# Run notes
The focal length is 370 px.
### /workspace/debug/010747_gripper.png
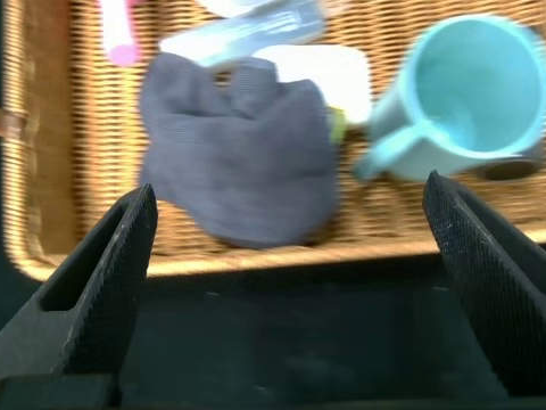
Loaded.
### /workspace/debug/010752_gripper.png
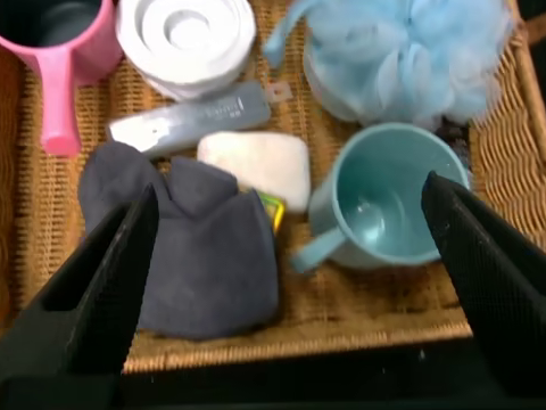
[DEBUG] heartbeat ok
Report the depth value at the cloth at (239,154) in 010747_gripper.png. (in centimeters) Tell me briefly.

About 20.7 centimetres from the camera.

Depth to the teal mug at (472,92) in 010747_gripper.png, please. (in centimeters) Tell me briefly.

Its depth is about 24.6 centimetres.

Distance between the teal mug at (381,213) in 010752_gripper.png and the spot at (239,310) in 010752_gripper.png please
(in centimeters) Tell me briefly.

The distance is about 13.9 centimetres.

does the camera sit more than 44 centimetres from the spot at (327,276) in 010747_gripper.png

no

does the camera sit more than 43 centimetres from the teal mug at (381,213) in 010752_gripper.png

no

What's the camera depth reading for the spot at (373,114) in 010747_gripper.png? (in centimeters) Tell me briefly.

Looks like 25.6 centimetres.

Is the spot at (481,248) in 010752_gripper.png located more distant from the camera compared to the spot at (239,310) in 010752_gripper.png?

no

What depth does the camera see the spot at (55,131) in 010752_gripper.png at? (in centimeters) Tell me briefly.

About 21.4 centimetres from the camera.

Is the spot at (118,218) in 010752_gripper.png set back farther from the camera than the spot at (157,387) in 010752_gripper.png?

no

